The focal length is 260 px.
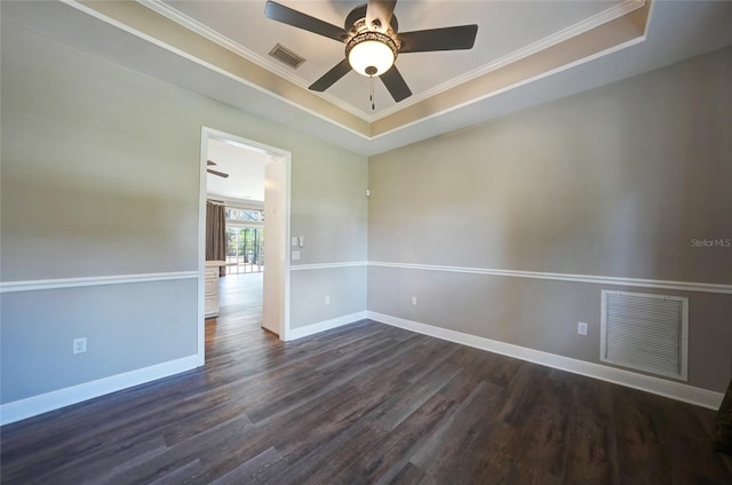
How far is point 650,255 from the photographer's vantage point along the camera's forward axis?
7.52 ft

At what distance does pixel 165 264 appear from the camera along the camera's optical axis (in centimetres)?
252

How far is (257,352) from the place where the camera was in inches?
121

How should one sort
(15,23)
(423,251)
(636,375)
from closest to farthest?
1. (15,23)
2. (636,375)
3. (423,251)

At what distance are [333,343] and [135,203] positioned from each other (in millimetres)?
2576

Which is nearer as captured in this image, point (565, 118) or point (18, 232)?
point (18, 232)

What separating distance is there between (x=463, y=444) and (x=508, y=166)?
9.18 ft

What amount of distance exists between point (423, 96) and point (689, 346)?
344 cm

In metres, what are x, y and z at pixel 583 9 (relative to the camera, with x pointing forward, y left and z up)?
(1.99, -1.68, 1.79)

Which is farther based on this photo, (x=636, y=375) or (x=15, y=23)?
(x=636, y=375)

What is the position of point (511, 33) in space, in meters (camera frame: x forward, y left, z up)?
(2.23, -1.26, 1.80)

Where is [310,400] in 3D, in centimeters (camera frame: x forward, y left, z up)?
(217, 47, -133)

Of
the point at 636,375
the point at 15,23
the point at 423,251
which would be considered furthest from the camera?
the point at 423,251

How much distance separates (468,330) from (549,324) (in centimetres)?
90

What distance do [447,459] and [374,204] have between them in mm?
3528

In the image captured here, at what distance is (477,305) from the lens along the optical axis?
328 cm

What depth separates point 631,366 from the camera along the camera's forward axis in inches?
93.0

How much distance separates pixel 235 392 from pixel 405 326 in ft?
8.04

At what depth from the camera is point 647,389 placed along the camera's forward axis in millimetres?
2291

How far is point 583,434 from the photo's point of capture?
180cm

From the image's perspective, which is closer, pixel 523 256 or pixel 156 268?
pixel 156 268

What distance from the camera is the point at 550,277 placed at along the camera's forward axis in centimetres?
278

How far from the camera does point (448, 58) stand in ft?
8.25
